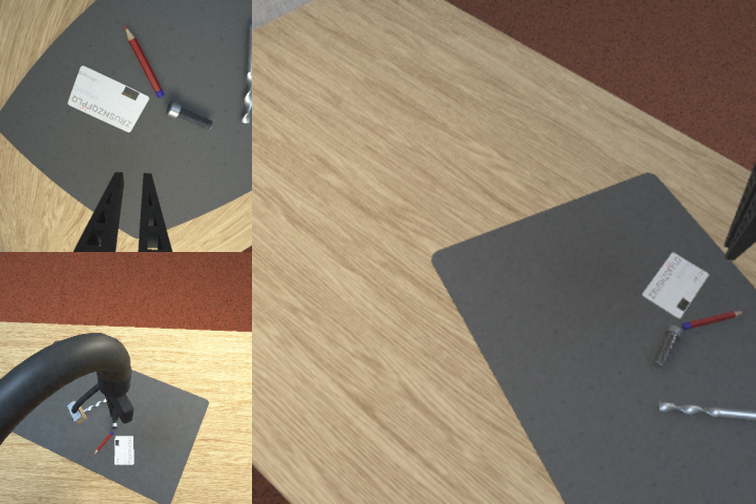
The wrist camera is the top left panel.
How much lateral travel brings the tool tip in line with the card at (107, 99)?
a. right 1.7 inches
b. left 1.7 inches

b

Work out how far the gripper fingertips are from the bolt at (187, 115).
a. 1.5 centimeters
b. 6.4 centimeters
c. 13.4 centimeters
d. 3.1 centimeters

c

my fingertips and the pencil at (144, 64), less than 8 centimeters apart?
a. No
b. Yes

a

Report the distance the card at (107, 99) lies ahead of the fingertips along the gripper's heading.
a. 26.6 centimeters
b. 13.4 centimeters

b

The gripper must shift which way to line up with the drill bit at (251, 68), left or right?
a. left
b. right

b

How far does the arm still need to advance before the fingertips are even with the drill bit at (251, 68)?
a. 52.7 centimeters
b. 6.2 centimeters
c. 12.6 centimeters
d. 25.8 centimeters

c

